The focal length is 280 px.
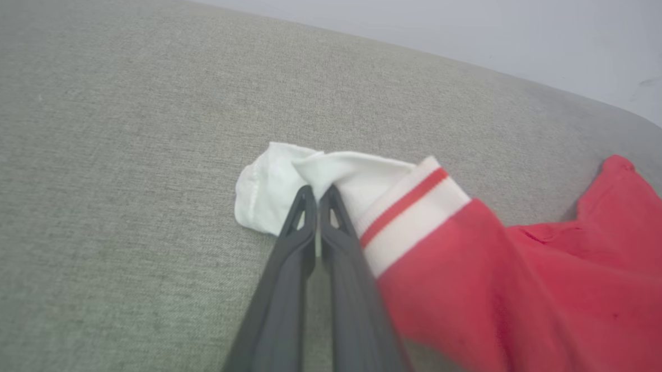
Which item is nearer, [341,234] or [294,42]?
[341,234]

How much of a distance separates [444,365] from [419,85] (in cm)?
26.2

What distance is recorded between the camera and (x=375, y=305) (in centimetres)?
6.2

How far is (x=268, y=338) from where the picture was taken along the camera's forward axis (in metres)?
0.056

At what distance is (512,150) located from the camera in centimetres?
25.3

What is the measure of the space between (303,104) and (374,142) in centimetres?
6.7

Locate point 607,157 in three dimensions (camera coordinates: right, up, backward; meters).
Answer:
(0.296, 0.030, -0.280)

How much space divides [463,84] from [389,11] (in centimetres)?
27.2

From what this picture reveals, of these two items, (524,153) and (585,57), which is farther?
(585,57)

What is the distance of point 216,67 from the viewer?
23.6cm

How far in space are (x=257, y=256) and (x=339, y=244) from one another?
8.4 cm

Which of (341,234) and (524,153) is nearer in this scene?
(341,234)

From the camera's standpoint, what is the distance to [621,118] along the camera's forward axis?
1.331 feet

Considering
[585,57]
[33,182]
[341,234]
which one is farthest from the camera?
[585,57]

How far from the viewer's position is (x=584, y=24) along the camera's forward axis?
51.1cm

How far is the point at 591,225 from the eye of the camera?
0.204 meters

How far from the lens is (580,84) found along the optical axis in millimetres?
615

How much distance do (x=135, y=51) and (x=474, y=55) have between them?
0.602 metres

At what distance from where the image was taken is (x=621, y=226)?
0.709ft

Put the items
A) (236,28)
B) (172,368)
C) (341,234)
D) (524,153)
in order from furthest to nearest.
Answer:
1. (236,28)
2. (524,153)
3. (172,368)
4. (341,234)

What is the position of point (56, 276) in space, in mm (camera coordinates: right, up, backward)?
(-123, -41, -119)

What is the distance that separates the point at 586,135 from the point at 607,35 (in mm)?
430

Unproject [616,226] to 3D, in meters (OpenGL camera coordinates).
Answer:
(0.234, -0.034, -0.215)
